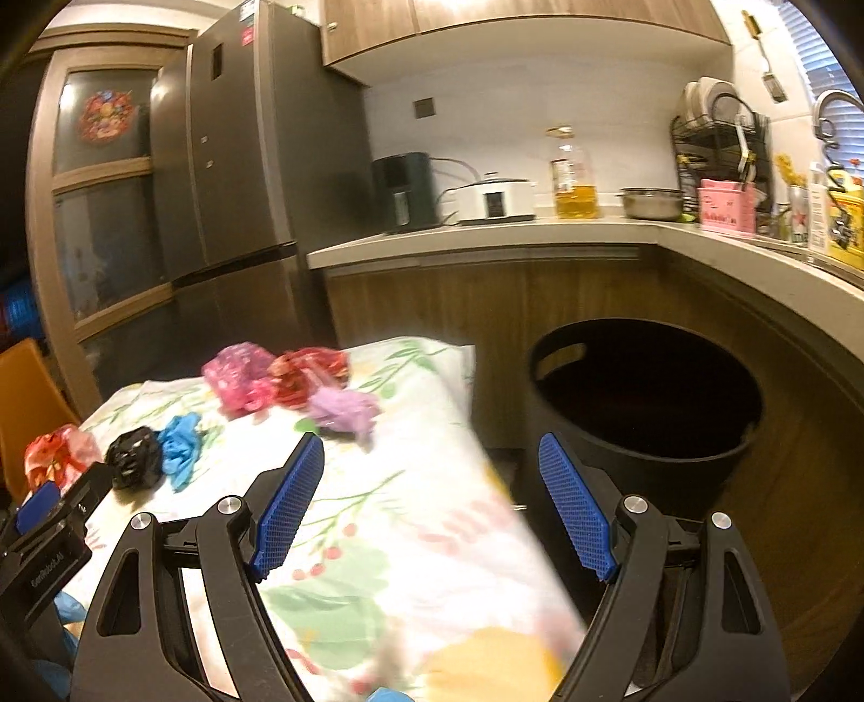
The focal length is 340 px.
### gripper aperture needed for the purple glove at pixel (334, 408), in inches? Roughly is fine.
Probably around 2 inches.

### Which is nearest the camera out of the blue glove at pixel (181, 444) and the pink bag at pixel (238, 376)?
the blue glove

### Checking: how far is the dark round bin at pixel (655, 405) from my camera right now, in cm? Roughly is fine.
The camera is 33 centimetres from the dark round bin at pixel (655, 405).

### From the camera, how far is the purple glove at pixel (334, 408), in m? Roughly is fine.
Depth: 0.32 metres.

